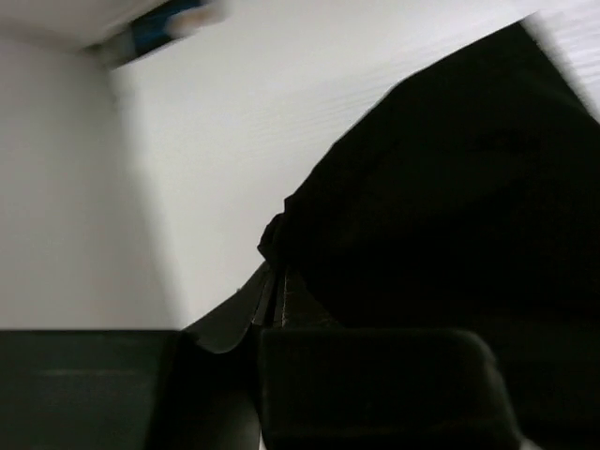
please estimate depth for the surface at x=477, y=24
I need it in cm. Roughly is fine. Roughly 20 centimetres from the viewpoint.
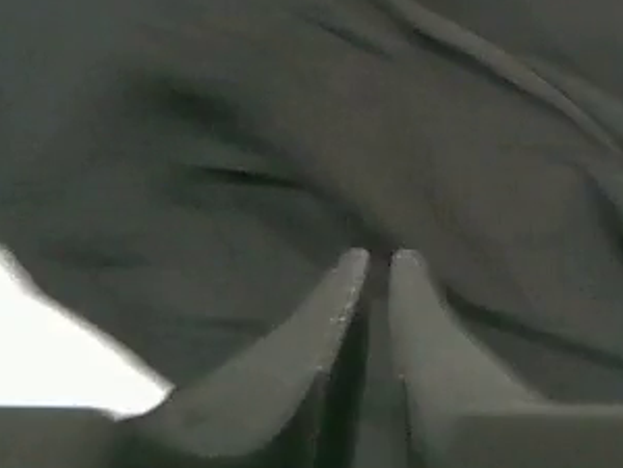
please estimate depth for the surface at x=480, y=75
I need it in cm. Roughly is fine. Roughly 31 centimetres from the viewpoint.
